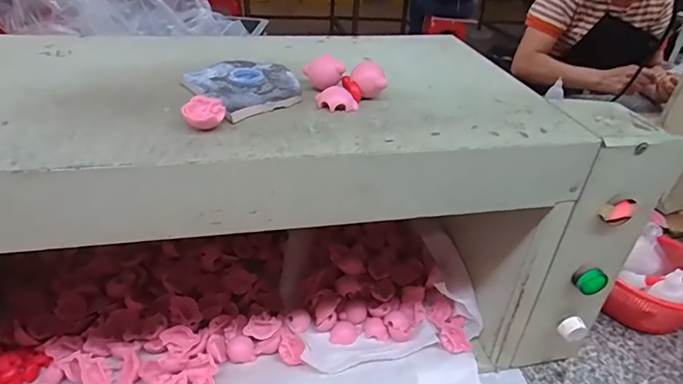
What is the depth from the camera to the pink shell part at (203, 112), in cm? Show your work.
Edges: (181, 112), (226, 112)
True span parallel to the image plane ~ 3.1 cm
Span in pixels = 226 - 181 = 45 px
Focal length ~ 450 px
Distance from the camera = focal length * true span / span in pixels = 450 * 3.1 / 45 = 31.0 cm
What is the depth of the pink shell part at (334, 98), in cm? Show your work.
Edges: (316, 104), (357, 103)
True span parallel to the image plane ~ 3.3 cm
Span in pixels = sqrt((357 - 316)**2 + (104 - 103)**2) = 41 px
Distance from the camera = focal length * true span / span in pixels = 450 * 3.3 / 41 = 36.2 cm
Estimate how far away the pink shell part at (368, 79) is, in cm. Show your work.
Edges: (359, 63), (378, 95)
True span parallel to the image plane ~ 3.1 cm
Span in pixels = sqrt((378 - 359)**2 + (95 - 63)**2) = 37 px
Distance from the camera = focal length * true span / span in pixels = 450 * 3.1 / 37 = 37.7 cm
